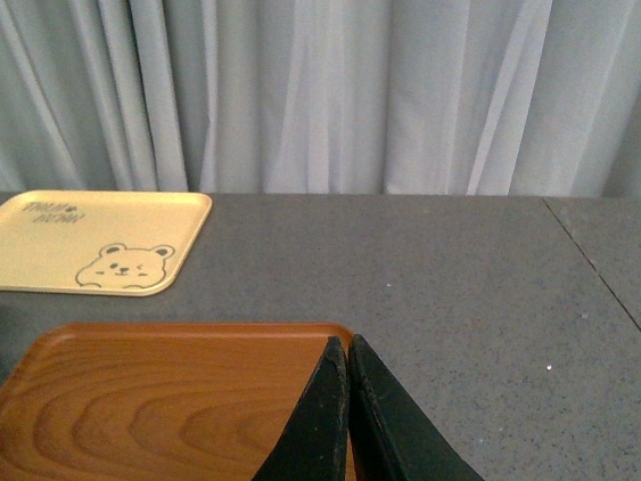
the brown tray at column 140, row 418 distance from viewpoint: 14 in.
the spot at pixel column 268, row 58 distance from viewpoint: 23 in.
the spot at pixel column 65, row 163 distance from viewpoint: 27 in.
the spot at pixel column 363, row 450 distance from viewpoint: 3 in.
